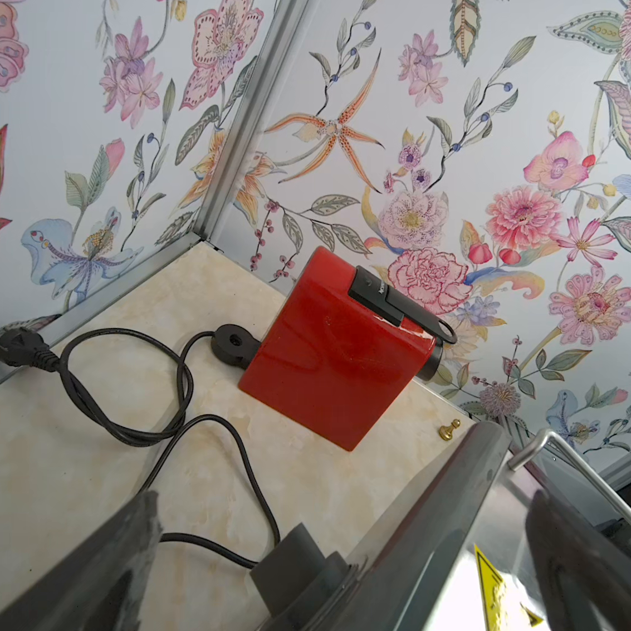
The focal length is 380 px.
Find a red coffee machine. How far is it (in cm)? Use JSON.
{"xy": [351, 340], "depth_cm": 44.8}
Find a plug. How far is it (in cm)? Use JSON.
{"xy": [21, 349], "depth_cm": 35.2}
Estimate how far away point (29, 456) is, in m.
0.322
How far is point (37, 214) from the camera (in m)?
0.330
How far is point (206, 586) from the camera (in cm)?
32.7
